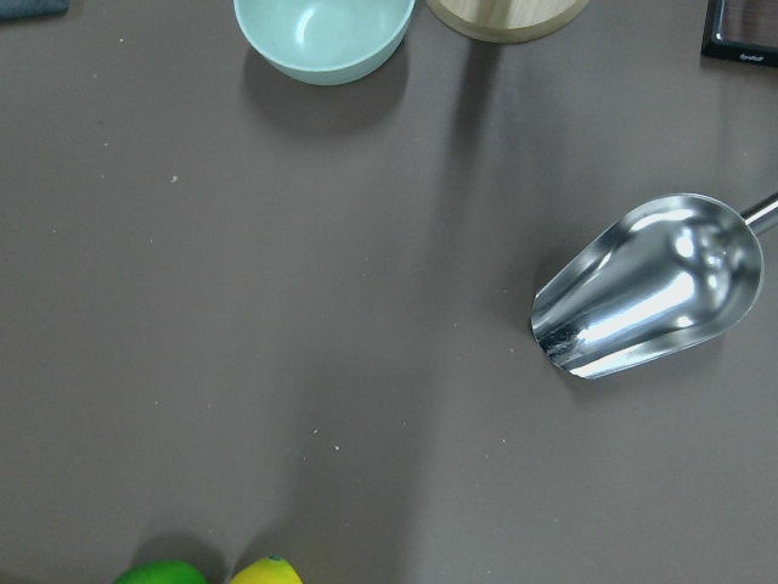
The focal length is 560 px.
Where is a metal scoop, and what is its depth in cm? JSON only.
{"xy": [671, 276], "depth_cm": 37.5}
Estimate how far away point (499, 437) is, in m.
0.39
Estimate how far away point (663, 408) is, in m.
0.39
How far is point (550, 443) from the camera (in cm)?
38.9
